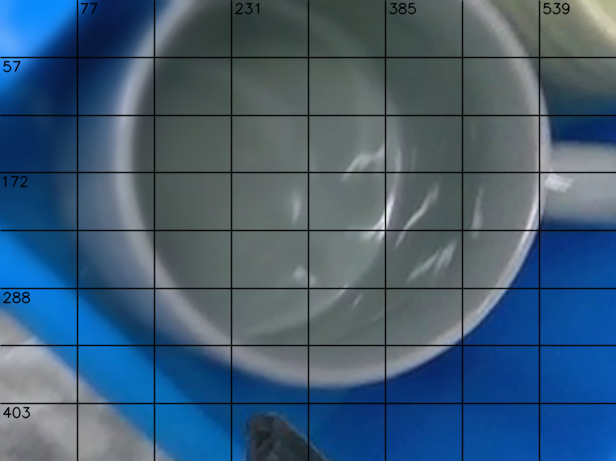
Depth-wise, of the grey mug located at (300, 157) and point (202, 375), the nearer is point (202, 375).
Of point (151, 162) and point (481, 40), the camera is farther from point (151, 162).
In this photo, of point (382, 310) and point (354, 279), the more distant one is point (354, 279).
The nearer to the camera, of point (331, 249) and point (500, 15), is point (500, 15).
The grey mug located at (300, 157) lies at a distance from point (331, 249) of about 0.028 meters.
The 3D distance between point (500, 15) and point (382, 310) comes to 0.071 meters.
